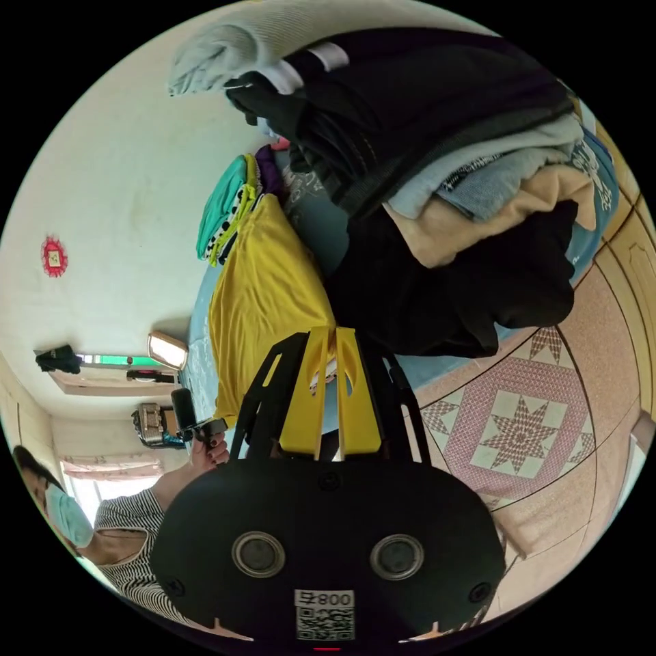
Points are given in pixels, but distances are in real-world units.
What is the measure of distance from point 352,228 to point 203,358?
117.9cm

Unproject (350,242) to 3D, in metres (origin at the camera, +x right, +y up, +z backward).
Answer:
(0.035, 0.154, -0.306)

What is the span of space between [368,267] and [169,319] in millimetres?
1713

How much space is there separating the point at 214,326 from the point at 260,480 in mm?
489

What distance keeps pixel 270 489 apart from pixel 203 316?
1.298 meters

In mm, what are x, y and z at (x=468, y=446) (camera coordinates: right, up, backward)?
(622, -515, -634)

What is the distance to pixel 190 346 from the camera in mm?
1347

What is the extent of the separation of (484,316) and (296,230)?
46.2 cm

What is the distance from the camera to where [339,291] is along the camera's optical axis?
0.292 meters

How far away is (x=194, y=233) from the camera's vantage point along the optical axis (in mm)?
866

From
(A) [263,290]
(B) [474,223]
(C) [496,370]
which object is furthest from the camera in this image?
(C) [496,370]

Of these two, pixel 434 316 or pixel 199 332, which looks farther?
pixel 199 332

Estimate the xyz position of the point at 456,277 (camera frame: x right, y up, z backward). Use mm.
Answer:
(130, 57, -168)

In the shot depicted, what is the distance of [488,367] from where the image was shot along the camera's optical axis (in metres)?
0.626

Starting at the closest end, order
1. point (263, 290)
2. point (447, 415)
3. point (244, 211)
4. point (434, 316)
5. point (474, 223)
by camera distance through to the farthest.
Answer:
point (474, 223) → point (434, 316) → point (263, 290) → point (244, 211) → point (447, 415)

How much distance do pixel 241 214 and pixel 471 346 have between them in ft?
2.249

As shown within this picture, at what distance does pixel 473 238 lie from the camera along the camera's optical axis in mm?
145

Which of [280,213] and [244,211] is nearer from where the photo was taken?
[280,213]

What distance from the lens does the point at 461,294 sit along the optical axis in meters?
0.166

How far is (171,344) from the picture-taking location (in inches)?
51.58

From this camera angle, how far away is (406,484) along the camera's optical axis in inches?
1.67

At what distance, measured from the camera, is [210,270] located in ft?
3.329

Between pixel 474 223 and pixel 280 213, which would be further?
pixel 280 213
